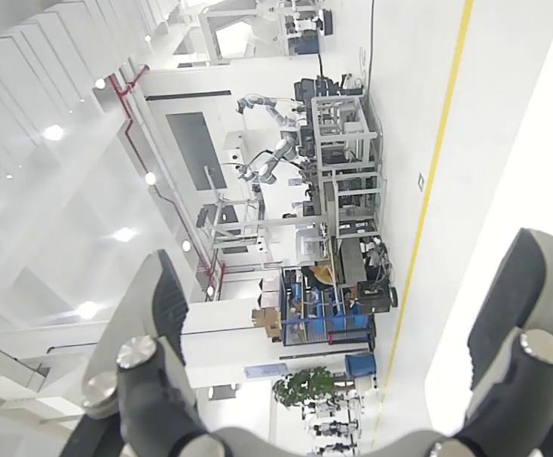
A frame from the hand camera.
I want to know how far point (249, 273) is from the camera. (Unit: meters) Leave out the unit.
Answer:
9.99
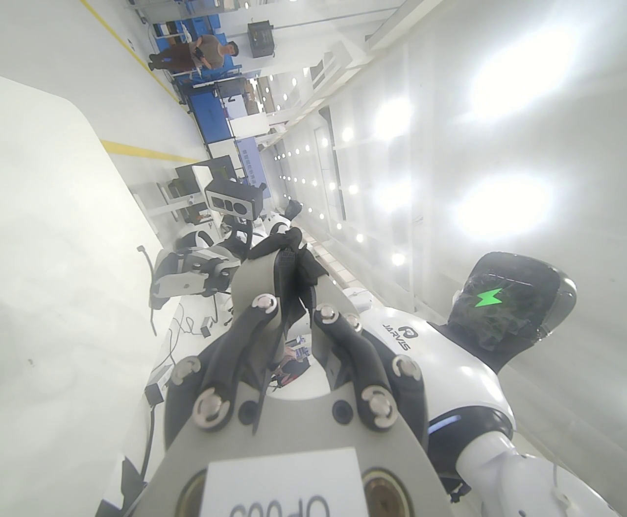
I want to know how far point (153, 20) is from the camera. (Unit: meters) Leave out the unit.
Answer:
4.37
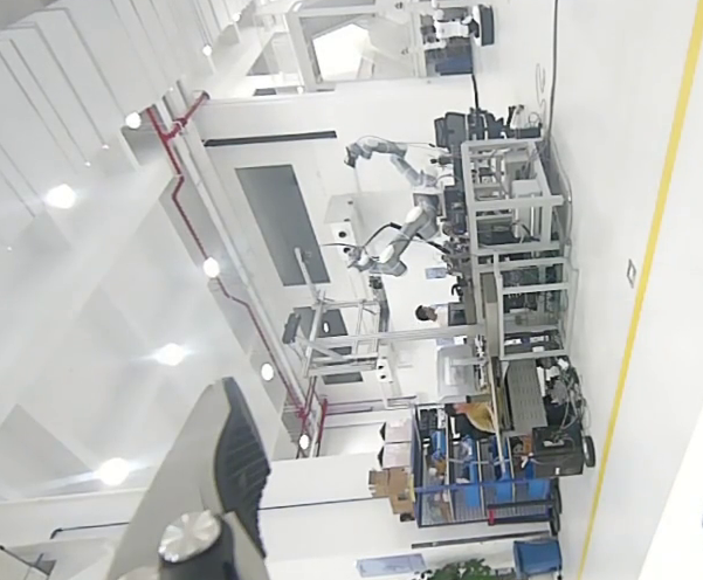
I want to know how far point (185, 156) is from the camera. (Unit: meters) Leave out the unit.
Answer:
8.89
